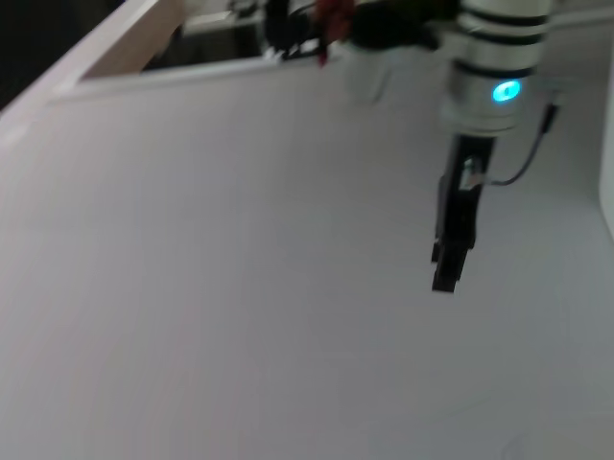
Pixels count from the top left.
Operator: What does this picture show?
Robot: It shows a white and black robot arm with a glowing blue light and a dark gripper reaching over a plain, pale surface.
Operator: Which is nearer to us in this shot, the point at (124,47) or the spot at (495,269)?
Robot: The spot at (495,269)
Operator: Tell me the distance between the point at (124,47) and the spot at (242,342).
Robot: 33.3 in
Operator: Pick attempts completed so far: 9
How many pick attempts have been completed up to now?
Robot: So far, 9 pick attempts have been completed.
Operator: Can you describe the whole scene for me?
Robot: A white robot arm with dark bands and a lit blue spot comes down from the upper right, ending in a black gripper with a cable beside it. Below it is a broad, empty, greyish-white surface. The background along the top is dark and blurry, with a few indistinct dark and reddish shapes.
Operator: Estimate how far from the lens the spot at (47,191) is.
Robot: 34.2 in
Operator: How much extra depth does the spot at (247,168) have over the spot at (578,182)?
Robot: 6.0 in
